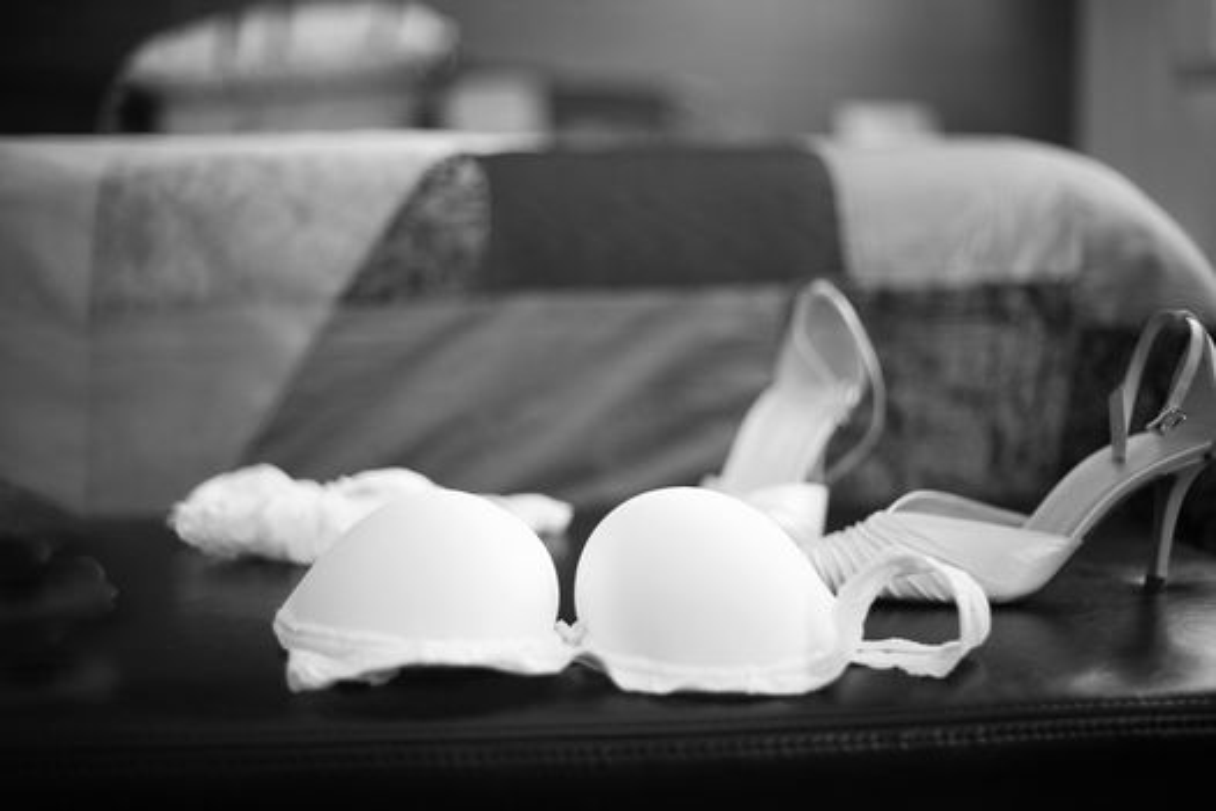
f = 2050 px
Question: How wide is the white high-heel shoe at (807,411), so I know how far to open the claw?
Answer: approx. 0.3 feet

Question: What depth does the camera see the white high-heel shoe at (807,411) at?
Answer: approx. 4.7 feet

